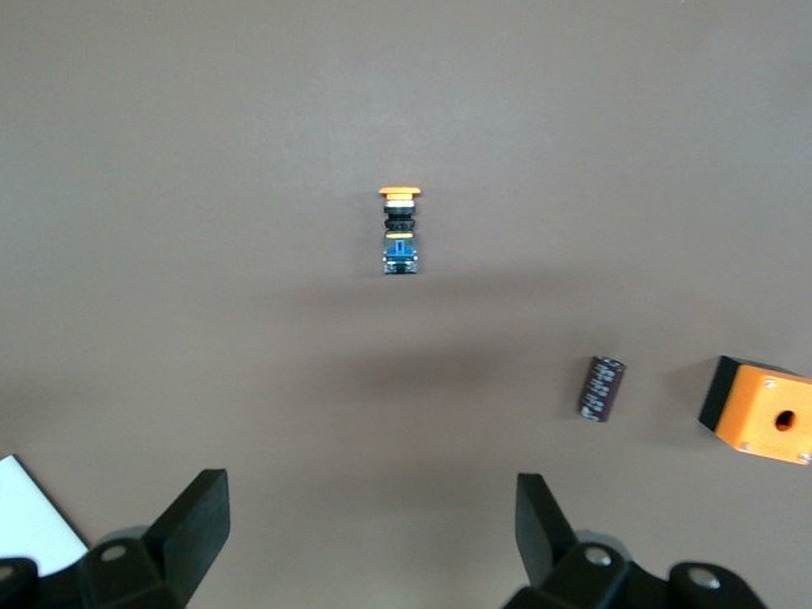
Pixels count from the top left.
Would a sideways shift to the camera's left take the gripper toward or away from the orange block at (759, 409)?
A) toward B) away from
Answer: B) away from
Along the camera's left-right direction, which way would the orange block at (759, 409) have to move to get farther from the orange-capped button at (400, 227): right or left?
A) right B) left
Answer: A) right
Which of the orange-capped button at (400, 227) or the orange block at (759, 409) would a wiper moving downward from the image's top border reach sooner?
A) the orange-capped button B) the orange block
Answer: A) the orange-capped button
Tallying items from right to left across the image, does the orange-capped button at (400, 227) get tallied before the small dark cylinder at (602, 388)?
A) yes B) no
Answer: B) no
Sweeping upward from the bottom border of the picture, would the orange block at (759, 409) be reached after the orange-capped button at (400, 227)?
A) yes B) no
Answer: B) no
